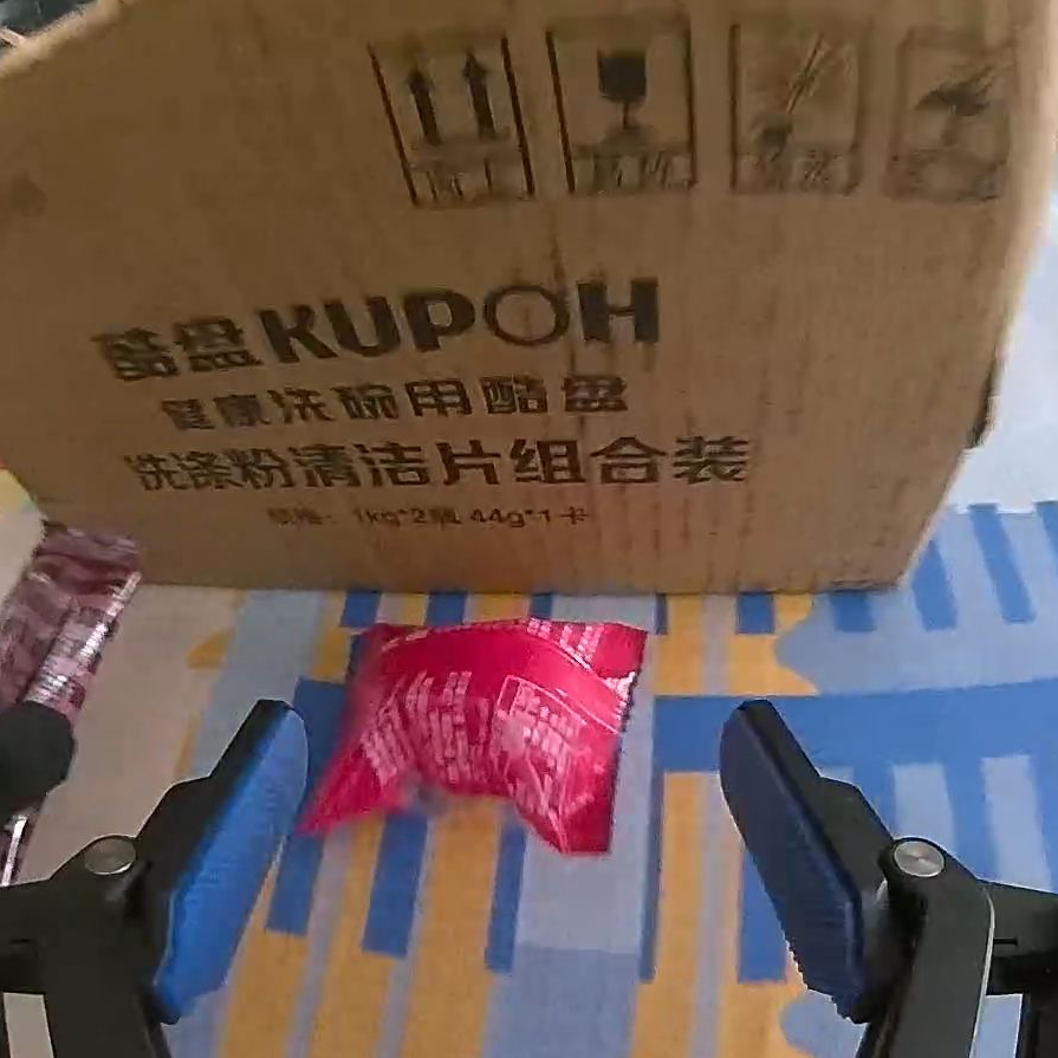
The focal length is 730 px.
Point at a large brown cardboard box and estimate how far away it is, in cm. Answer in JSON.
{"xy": [476, 265], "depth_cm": 10.2}
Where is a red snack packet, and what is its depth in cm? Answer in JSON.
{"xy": [492, 726], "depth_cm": 13.8}
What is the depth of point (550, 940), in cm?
12.8
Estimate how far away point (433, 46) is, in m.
0.075
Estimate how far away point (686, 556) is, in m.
0.158
